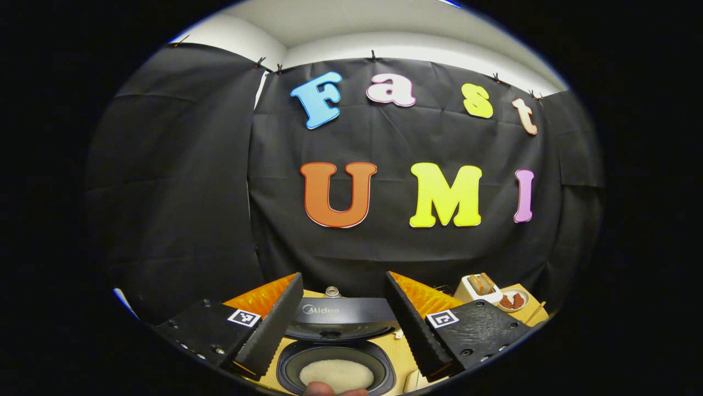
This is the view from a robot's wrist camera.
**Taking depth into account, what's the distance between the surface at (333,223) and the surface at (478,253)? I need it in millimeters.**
675 mm

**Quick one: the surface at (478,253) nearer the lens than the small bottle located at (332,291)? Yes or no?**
no

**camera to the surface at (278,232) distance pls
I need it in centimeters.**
73.0 cm

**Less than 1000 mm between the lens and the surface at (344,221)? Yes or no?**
yes

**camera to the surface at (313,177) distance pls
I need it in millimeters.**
724 mm

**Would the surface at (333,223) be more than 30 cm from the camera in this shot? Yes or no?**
yes

